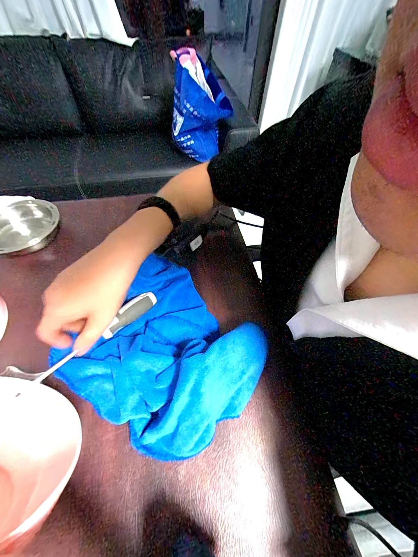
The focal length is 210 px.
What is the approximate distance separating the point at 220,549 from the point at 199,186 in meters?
0.44

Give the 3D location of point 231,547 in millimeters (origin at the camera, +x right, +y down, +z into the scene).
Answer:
(22, 261, 206)

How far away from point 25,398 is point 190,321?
0.20 metres

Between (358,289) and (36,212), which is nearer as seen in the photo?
(358,289)

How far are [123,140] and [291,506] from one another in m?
1.40

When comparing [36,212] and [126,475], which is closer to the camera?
[126,475]

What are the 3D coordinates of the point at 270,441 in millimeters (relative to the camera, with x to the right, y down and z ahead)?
(75, 198, 258)

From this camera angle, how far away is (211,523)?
0.21 meters

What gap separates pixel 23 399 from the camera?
0.23 m

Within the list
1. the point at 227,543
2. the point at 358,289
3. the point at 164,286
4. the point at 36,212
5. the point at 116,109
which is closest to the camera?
the point at 358,289

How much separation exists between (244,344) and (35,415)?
0.807 ft

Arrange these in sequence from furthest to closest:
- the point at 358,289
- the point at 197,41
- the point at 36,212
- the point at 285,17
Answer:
the point at 285,17 → the point at 197,41 → the point at 36,212 → the point at 358,289

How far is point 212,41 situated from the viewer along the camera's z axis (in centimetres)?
113.1

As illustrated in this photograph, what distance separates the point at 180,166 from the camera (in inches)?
48.76

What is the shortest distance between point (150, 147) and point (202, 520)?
1415 mm

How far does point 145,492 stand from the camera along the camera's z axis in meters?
0.22

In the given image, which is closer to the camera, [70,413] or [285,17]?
[70,413]

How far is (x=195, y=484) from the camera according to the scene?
231mm

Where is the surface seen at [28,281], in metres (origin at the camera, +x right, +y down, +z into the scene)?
(-0.319, 0.005, 0.376)

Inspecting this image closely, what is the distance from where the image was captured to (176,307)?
0.33m

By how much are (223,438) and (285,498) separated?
3.39 inches

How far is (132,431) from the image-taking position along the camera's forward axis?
242 mm

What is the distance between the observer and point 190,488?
0.750 feet
